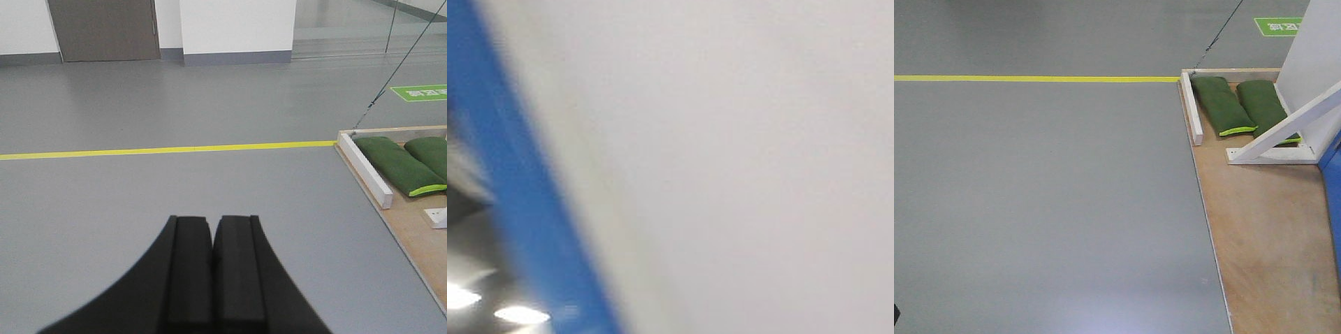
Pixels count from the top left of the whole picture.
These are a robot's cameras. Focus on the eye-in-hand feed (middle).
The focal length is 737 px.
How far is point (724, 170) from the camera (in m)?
0.568
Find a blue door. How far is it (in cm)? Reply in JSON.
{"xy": [507, 201], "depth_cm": 57.4}
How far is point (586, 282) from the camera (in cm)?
54.8
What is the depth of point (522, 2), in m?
0.655
